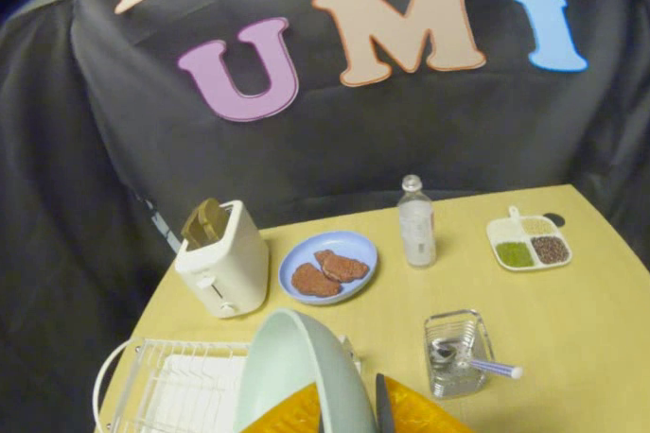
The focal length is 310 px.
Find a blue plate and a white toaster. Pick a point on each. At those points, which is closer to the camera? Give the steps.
Blue plate: pixel (347, 244), depth ~ 65.5 cm
White toaster: pixel (221, 268), depth ~ 49.0 cm
Depths: 49.0 < 65.5
Answer: white toaster
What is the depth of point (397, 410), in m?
0.11
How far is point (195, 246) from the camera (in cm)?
52.6
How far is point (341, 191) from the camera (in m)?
0.87
